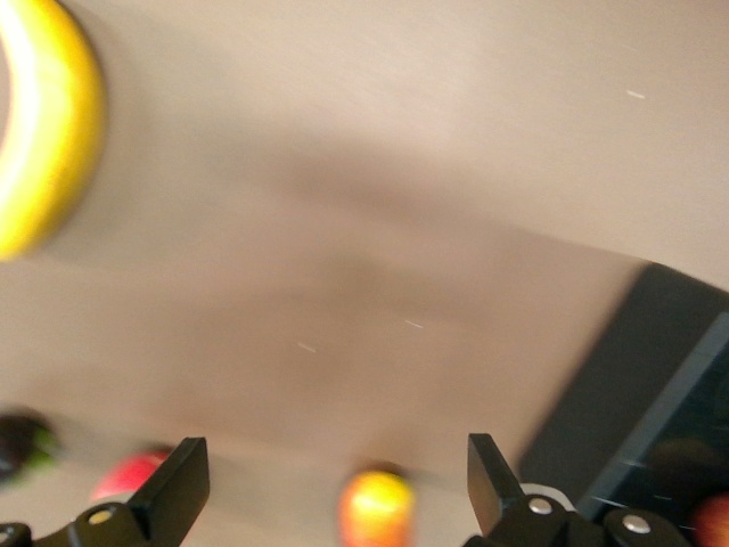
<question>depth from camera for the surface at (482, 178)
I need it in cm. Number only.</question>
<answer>30.9</answer>
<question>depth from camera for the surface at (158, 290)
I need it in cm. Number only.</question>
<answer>34.7</answer>
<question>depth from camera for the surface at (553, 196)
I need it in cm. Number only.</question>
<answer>31.3</answer>
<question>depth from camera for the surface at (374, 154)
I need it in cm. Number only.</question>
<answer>30.5</answer>
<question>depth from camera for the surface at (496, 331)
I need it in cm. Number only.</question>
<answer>35.4</answer>
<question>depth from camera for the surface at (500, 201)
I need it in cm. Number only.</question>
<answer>31.5</answer>
